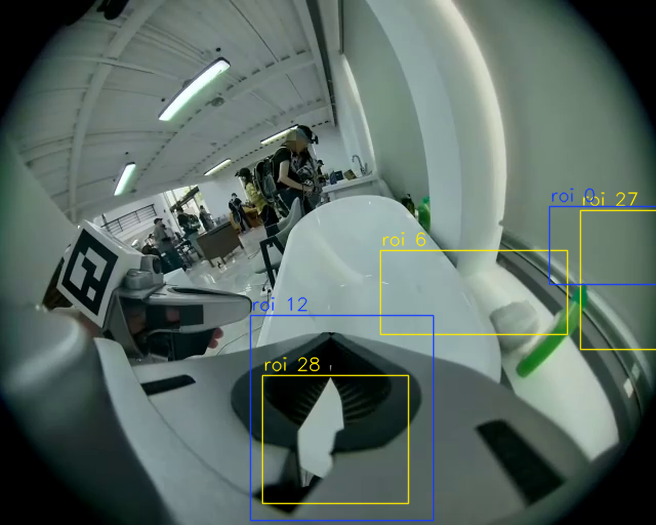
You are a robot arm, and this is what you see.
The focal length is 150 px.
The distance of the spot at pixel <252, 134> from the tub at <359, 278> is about 423.4 cm.
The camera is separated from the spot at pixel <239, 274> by 209.6 cm.
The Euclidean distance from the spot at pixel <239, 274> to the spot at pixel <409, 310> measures 222.0 cm.
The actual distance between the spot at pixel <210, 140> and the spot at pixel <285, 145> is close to 292.0 cm.
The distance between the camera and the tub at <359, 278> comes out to 103.0 cm.
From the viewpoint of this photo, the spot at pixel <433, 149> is 36.9 cm away.
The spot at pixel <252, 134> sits 290.9 cm from the camera.
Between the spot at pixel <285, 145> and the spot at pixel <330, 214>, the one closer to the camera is the spot at pixel <330, 214>.
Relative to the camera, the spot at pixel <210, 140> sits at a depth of 238.3 cm.
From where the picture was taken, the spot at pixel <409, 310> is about 70.6 cm away.
